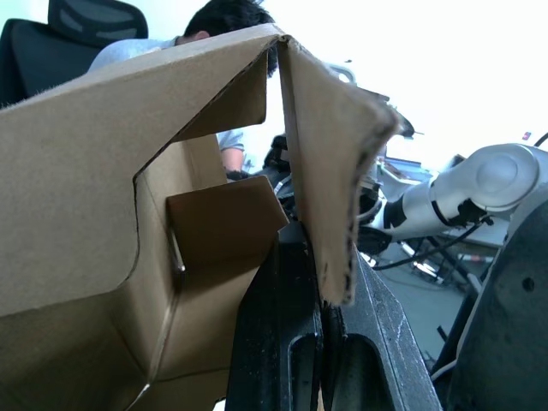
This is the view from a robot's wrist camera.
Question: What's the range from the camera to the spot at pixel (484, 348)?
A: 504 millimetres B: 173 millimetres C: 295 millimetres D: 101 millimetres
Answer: C

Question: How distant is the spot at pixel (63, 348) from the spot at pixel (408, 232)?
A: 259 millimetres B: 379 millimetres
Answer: B

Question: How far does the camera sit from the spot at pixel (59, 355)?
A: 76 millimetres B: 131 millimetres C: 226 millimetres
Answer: A

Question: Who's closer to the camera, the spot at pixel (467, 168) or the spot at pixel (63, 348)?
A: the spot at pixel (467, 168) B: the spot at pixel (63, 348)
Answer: B

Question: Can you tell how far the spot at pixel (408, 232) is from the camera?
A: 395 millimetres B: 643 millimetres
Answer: A

